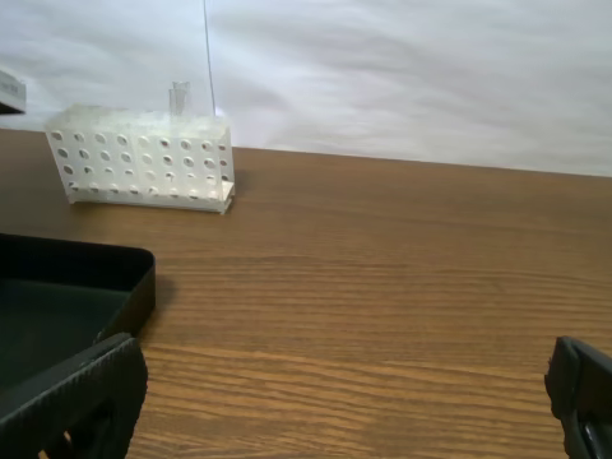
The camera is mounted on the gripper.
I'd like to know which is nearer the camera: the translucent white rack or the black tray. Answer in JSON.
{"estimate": "black tray"}
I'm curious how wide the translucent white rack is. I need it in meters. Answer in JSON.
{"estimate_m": 0.101}
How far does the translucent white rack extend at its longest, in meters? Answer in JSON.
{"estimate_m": 0.189}
